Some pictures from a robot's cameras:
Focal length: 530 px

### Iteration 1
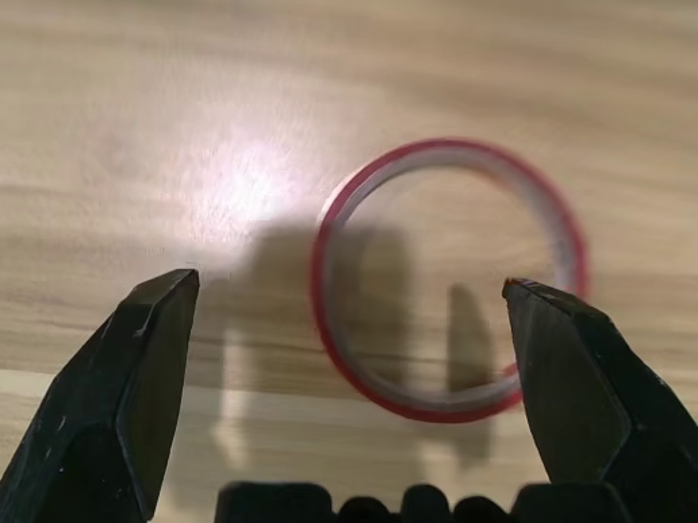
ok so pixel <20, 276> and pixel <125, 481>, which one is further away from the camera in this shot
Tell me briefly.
Looks like pixel <20, 276>.

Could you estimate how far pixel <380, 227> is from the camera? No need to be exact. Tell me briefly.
It's roughly 0.18 m from the lens.

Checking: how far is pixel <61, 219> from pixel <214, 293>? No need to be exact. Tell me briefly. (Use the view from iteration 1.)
Roughly 0.05 m in a straight line.


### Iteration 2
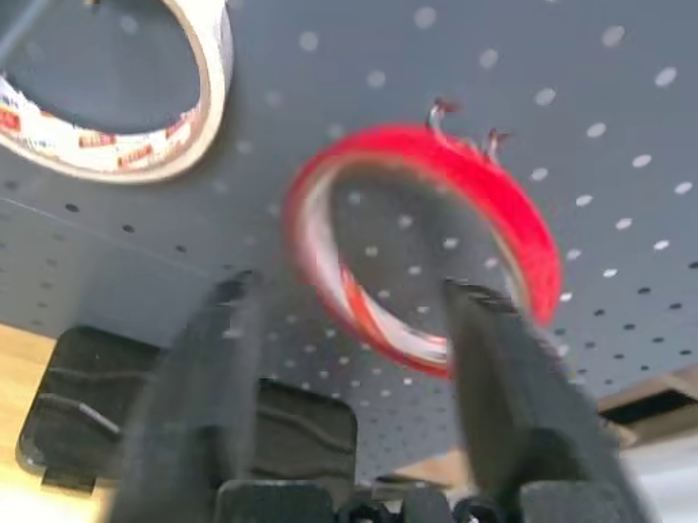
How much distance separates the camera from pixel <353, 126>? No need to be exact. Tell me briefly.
Approximately 0.19 m.

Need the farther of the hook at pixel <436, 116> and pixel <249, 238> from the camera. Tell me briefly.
Pixel <249, 238> lies farther out.

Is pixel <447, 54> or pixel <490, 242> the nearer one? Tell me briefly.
It looks like pixel <447, 54> is nearer.


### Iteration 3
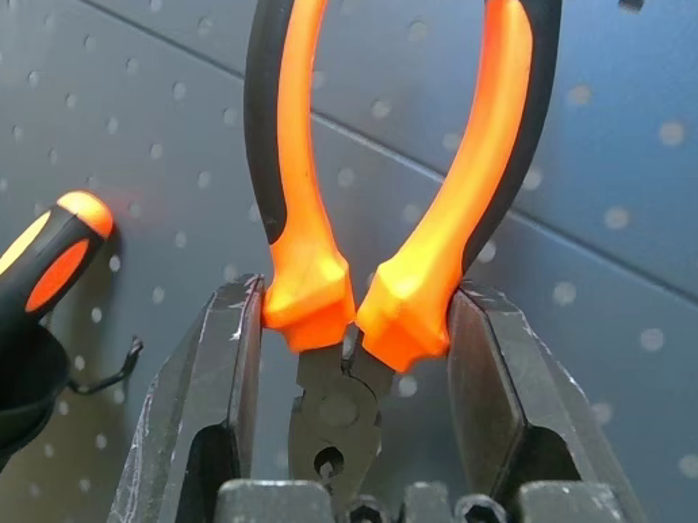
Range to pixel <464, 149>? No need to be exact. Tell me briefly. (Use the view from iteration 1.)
Depth: 0.18 m.


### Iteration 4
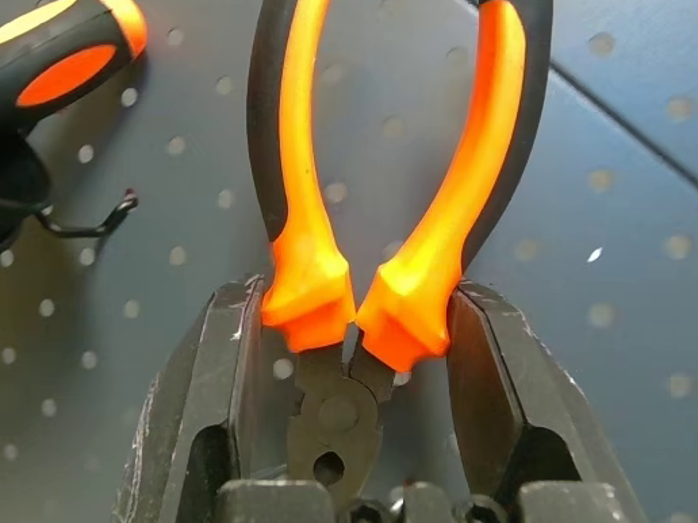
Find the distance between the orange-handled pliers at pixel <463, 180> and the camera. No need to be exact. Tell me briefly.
Depth: 0.11 m.

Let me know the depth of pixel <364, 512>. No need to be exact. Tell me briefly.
0.06 m, roughly.

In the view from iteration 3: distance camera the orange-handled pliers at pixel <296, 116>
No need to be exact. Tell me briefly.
It's roughly 0.10 m from the lens.

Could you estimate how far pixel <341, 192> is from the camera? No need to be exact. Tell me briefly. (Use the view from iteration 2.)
Pixel <341, 192> sits about 0.21 m away.

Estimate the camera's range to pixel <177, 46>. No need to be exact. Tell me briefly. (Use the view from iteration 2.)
It's roughly 0.16 m from the lens.

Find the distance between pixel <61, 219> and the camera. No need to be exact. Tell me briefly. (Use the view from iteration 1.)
About 0.17 m from the camera.

